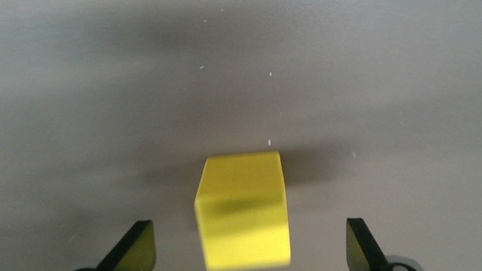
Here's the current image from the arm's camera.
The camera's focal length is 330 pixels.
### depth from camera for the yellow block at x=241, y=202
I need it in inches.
7.2 in

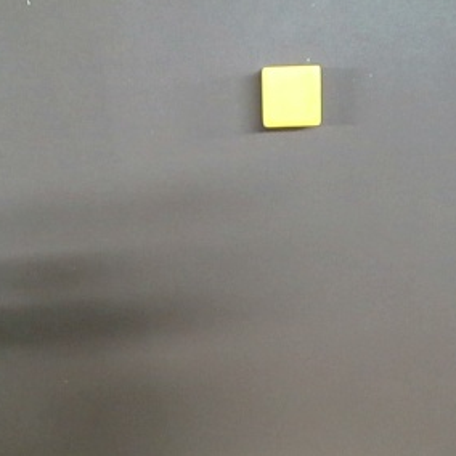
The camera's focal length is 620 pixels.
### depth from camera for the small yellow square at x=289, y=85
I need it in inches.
21.7 in

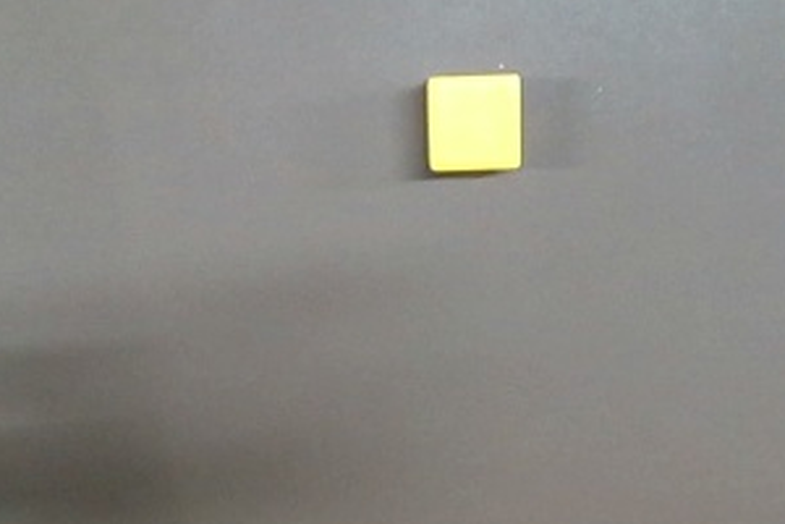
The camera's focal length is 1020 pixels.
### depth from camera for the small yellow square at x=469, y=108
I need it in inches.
22.5 in

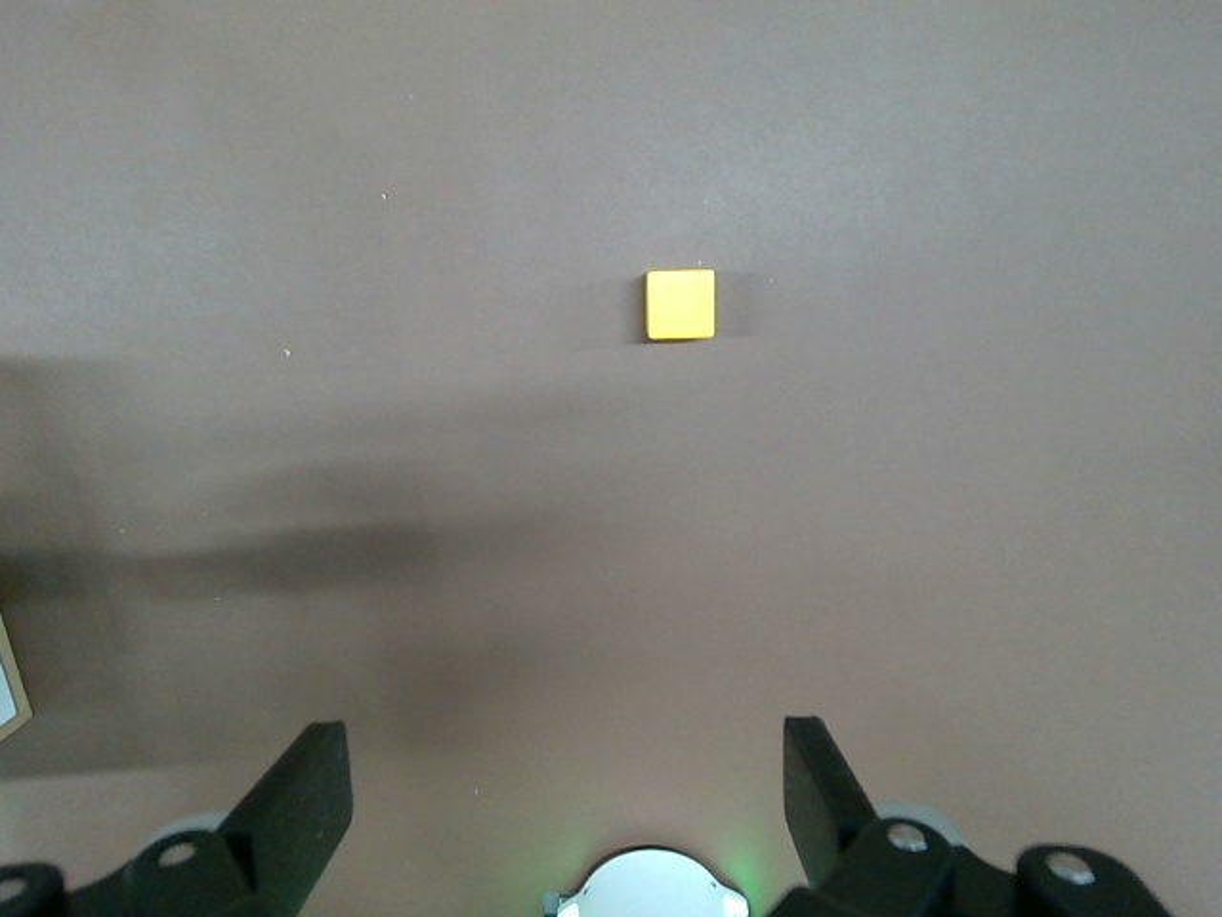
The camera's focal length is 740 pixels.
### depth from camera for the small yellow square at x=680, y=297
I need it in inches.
22.7 in

